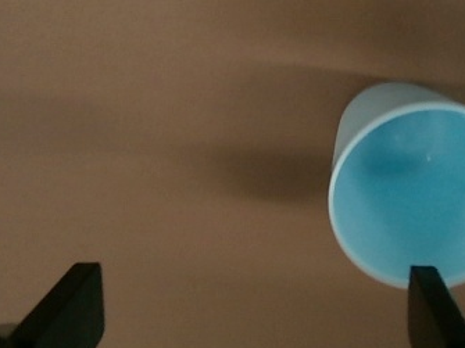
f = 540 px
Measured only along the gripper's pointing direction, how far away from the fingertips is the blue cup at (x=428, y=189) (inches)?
~4.5 inches
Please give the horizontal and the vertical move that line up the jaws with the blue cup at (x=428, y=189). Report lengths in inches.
right: 3.2 inches / up: 0.1 inches
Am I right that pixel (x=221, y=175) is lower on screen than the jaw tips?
no
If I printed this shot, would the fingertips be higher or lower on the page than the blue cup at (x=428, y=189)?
lower
